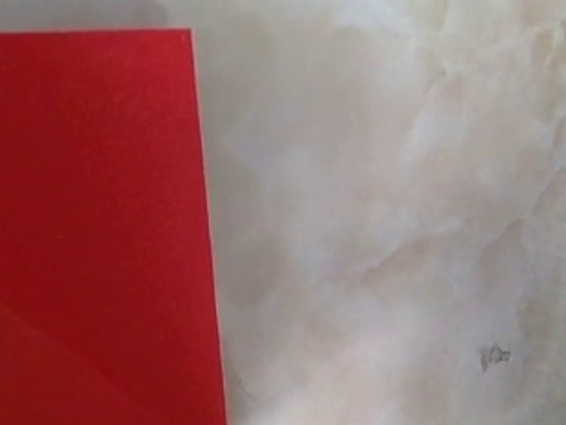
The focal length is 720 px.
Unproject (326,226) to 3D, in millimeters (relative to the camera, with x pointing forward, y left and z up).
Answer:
(113, -7, -2)

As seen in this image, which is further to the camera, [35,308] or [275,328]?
[275,328]

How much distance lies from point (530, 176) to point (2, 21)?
0.399ft

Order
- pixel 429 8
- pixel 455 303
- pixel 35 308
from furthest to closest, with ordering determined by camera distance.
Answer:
pixel 455 303 → pixel 429 8 → pixel 35 308

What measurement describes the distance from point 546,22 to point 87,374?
4.83 inches

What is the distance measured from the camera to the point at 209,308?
93 millimetres

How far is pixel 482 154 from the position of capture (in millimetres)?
144

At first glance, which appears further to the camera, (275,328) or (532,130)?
(532,130)

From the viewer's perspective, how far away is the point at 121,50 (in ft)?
0.260

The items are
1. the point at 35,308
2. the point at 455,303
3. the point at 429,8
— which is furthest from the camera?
the point at 455,303

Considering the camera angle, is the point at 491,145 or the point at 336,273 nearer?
the point at 336,273

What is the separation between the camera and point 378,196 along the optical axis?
121mm

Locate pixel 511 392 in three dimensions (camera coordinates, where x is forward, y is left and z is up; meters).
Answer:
(0.173, -0.056, -0.044)

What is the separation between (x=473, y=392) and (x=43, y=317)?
111mm

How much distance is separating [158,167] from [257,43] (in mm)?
24

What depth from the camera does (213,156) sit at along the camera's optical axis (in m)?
0.094

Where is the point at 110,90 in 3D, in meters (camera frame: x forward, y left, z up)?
(0.078, 0.018, 0.013)

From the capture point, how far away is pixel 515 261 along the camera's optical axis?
6.41 inches

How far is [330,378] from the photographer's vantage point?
11.9cm

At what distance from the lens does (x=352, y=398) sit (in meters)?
0.124

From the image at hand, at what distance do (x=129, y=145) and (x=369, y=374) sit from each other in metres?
0.067

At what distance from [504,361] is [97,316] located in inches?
4.57

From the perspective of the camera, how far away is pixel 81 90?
7.6cm
